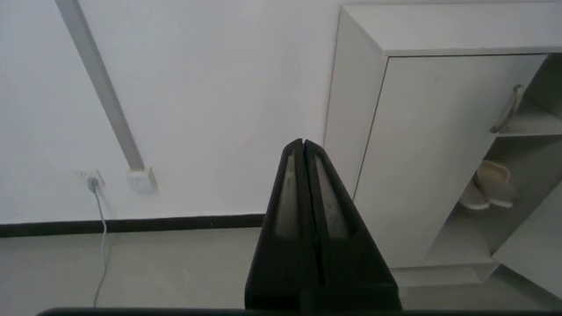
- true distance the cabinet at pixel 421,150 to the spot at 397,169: 5.7 cm
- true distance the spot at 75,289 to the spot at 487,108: 124.5 cm
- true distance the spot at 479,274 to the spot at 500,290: 8.7 cm
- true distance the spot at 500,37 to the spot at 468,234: 70.6 cm
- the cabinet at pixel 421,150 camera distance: 53.3 cm
